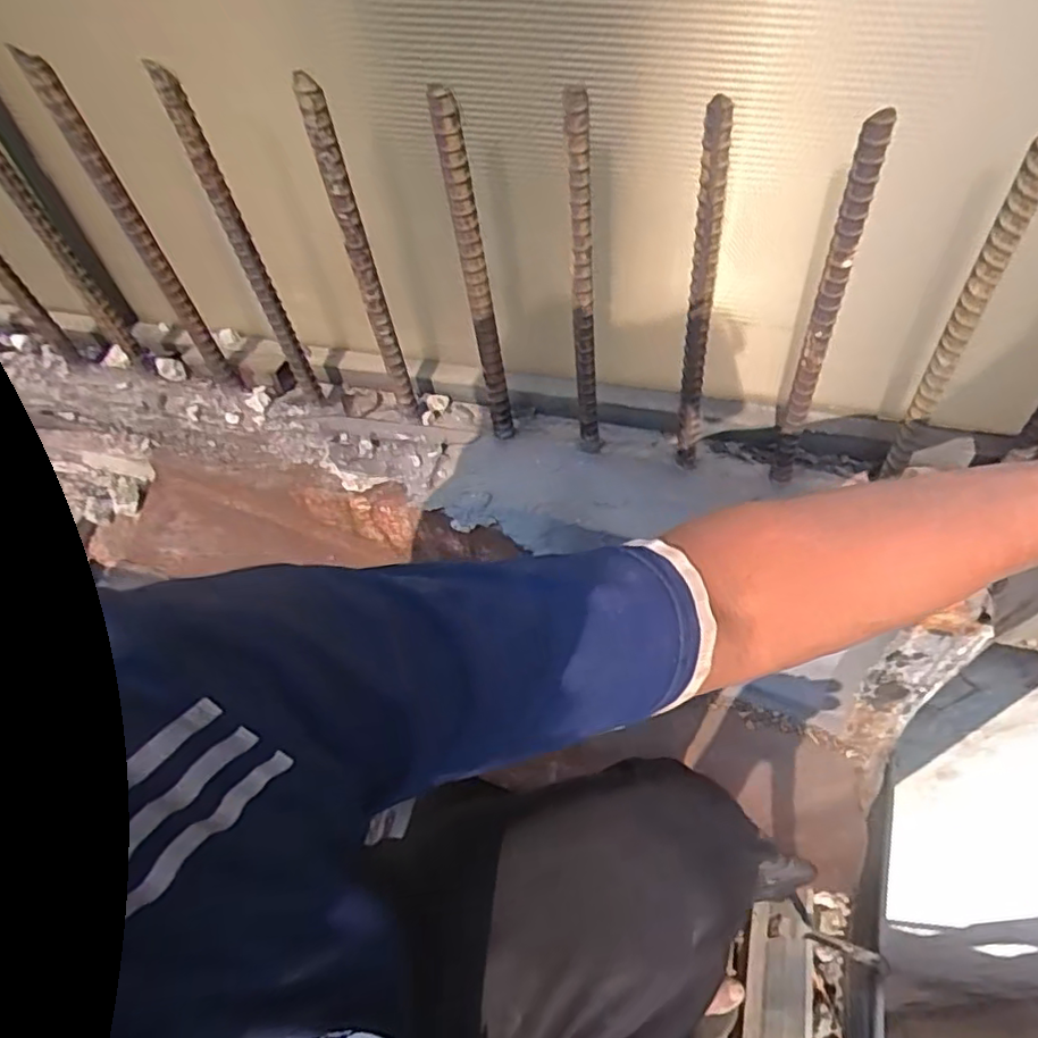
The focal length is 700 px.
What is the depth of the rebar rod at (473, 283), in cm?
62.1
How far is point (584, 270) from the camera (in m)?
0.597
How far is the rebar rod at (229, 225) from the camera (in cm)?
64.7
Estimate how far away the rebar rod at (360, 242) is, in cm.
62.7
